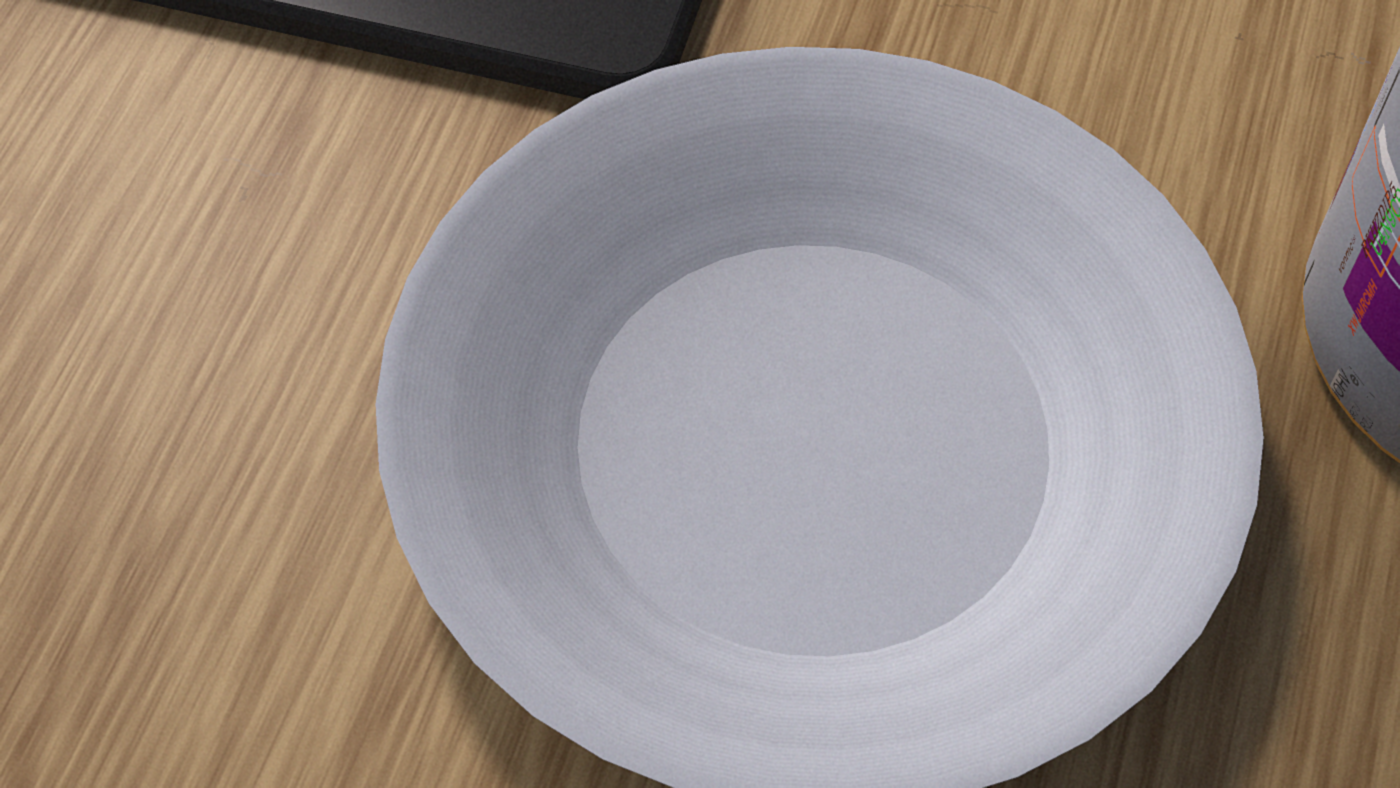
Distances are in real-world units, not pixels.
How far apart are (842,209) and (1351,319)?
0.288 ft

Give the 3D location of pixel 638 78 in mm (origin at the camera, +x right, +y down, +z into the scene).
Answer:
(-11, -55, 357)

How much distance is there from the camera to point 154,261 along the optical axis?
0.363 meters

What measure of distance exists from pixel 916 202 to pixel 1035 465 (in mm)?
53

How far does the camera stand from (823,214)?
0.359 meters

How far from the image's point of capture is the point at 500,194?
346 mm

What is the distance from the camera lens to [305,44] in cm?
38.8

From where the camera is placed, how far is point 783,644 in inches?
12.60

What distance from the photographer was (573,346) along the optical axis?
0.345 metres

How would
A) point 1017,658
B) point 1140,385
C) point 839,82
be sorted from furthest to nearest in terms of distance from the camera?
point 839,82
point 1140,385
point 1017,658

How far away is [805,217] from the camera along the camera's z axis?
0.359 meters

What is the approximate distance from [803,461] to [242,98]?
5.12 inches

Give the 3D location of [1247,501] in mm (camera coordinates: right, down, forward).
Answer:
(84, 17, 314)

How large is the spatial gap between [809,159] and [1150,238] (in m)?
0.061

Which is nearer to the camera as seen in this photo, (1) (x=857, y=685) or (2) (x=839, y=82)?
(1) (x=857, y=685)

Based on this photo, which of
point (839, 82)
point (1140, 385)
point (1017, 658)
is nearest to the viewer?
point (1017, 658)

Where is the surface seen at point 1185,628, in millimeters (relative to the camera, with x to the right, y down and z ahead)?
(72, 35, 303)

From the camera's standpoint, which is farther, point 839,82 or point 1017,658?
point 839,82

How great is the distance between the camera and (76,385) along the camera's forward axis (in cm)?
35.0

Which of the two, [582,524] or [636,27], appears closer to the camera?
[582,524]

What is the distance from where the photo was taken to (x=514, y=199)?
34.7cm

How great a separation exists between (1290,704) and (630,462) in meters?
0.112

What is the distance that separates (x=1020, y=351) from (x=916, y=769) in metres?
0.085
